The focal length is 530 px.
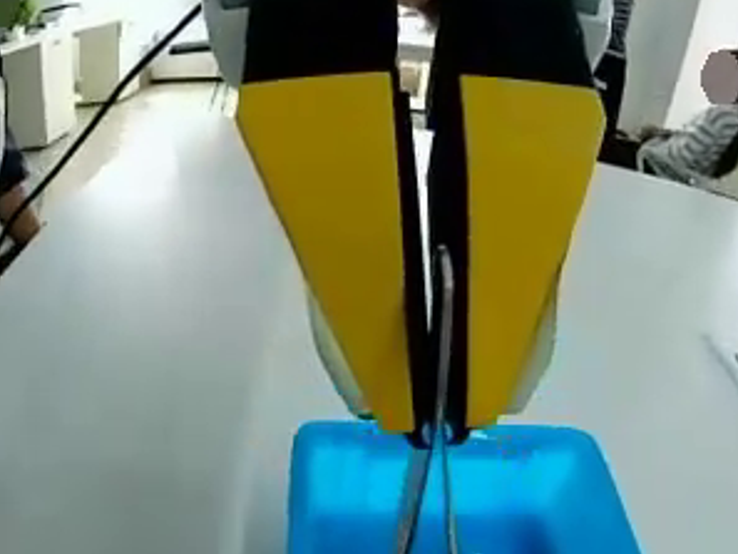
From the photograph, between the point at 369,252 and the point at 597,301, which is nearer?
the point at 369,252

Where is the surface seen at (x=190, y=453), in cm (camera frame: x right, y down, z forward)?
(-8.7, 8.1, 23.0)

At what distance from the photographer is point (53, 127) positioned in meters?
2.834

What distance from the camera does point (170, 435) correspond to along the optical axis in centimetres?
23.7

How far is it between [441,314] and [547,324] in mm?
14

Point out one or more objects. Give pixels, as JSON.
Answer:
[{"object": "tweezers", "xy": [408, 505]}]

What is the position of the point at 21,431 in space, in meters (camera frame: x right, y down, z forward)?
(-0.187, 0.071, 0.225)

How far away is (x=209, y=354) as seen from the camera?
0.292 m

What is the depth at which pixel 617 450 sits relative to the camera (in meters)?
0.256

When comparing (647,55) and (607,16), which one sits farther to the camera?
(647,55)

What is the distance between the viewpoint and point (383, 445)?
0.188 m

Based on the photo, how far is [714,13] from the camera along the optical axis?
311.9cm

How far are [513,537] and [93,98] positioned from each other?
14.422 ft

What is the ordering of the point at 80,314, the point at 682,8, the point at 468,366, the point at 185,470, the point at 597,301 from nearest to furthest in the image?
the point at 468,366 → the point at 185,470 → the point at 80,314 → the point at 597,301 → the point at 682,8

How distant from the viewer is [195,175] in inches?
20.66

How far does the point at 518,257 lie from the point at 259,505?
0.627ft

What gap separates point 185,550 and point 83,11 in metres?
4.824

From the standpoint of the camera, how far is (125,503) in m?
0.201
